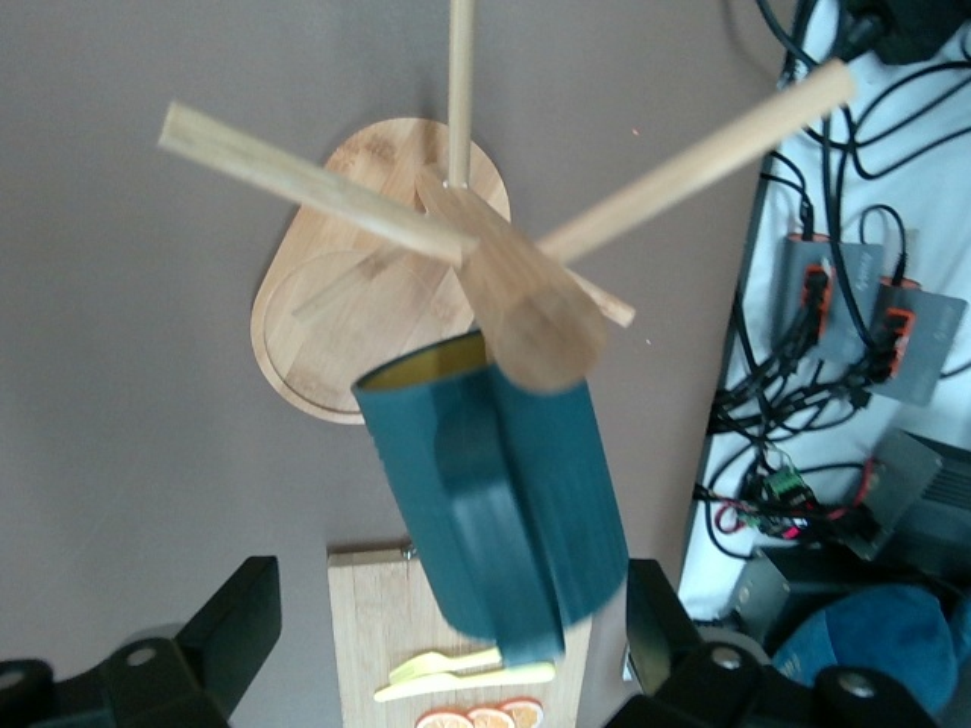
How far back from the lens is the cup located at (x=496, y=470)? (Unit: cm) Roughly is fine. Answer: Depth: 15 centimetres.
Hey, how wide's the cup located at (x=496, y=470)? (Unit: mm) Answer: About 68 millimetres across.
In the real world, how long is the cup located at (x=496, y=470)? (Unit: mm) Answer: About 97 millimetres, I think.
